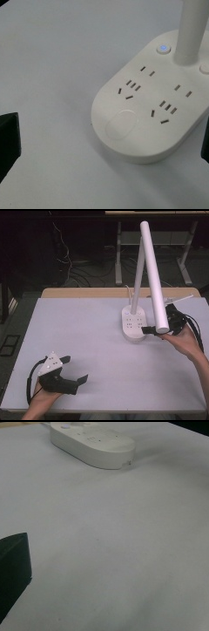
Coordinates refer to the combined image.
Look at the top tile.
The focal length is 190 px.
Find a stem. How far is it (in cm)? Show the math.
Pixel: (192, 30)
Edge pixels: (179, 29), (203, 33)
Apparent size = sqrt((203 - 179)^2 + (33 - 29)^2) = 24 px
Physical size: about 2.2 cm
Depth = focal length * physical size / apparent size = 190 * 2.2 / 24 = 17.4 cm
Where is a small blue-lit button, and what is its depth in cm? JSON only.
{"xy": [163, 48], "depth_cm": 21.8}
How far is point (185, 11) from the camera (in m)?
0.156
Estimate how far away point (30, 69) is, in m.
0.312
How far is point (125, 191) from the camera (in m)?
0.184
